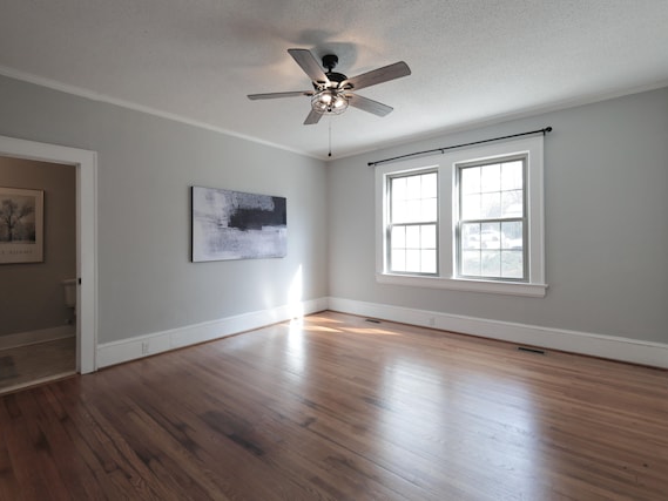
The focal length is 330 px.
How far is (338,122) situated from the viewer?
418 centimetres

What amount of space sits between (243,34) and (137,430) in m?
2.84

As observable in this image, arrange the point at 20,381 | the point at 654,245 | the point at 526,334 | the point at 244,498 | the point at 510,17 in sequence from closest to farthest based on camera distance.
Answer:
the point at 244,498, the point at 510,17, the point at 20,381, the point at 654,245, the point at 526,334

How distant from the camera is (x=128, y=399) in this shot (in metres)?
2.62

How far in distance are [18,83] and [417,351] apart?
4.62 m

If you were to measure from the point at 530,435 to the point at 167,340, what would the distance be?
353cm

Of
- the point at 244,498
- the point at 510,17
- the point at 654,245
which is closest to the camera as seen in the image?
the point at 244,498

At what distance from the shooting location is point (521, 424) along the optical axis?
236 centimetres

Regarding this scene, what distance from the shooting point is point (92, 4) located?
200cm

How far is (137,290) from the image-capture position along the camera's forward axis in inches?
139

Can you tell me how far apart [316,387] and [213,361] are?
1.26m

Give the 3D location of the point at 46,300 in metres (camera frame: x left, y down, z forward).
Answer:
(3.80, 0.67, 4.24)

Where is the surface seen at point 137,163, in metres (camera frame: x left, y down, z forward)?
(2.12, -0.94, 3.51)

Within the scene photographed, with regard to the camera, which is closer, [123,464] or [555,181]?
[123,464]

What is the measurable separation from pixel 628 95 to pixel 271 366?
14.7ft

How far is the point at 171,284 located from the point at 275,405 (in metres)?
2.07

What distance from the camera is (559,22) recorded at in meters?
2.35

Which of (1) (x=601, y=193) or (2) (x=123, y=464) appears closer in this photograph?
(2) (x=123, y=464)

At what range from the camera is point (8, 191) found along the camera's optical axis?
3.95 meters

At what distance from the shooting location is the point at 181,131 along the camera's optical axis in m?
3.89

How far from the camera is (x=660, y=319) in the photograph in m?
3.39

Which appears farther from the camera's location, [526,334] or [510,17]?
[526,334]

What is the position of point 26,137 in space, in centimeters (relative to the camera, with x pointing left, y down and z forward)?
(269, -98, 279)
